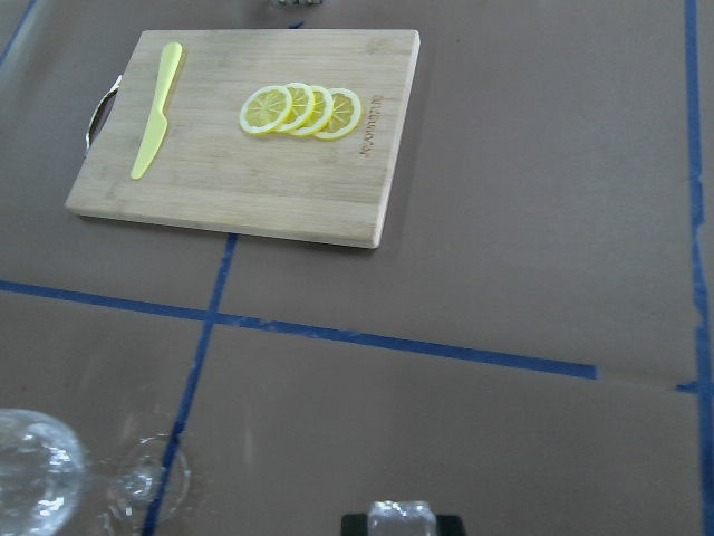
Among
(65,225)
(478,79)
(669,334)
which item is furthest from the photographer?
(65,225)

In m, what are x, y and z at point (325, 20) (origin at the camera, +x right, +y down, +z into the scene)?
(-0.036, -0.270, 0.567)

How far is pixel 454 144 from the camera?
0.485 meters

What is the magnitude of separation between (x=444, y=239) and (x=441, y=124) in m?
0.122

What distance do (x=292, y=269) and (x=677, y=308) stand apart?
31.4cm

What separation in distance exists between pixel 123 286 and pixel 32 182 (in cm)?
19.3

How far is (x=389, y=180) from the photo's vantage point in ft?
1.542

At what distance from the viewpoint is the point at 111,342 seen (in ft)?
1.565

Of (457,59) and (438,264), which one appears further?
(457,59)

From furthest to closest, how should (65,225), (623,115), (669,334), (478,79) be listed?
(65,225) → (478,79) → (623,115) → (669,334)

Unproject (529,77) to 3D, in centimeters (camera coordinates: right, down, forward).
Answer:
(16.5, -18.2, 49.8)

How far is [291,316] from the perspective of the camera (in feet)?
1.481

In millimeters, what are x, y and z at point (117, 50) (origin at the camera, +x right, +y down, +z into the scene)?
(-295, -264, 631)

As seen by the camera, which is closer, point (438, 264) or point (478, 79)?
point (438, 264)

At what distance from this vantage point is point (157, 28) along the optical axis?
631mm

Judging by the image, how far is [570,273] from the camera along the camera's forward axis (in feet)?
1.372

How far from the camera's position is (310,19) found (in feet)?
1.880

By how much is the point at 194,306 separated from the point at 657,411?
0.386 meters

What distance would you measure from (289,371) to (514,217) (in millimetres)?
233

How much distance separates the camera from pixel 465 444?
38.5 cm

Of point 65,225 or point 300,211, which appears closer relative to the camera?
point 300,211

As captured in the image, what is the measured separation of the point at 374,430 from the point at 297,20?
44.7cm

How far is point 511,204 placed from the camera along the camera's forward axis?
451mm
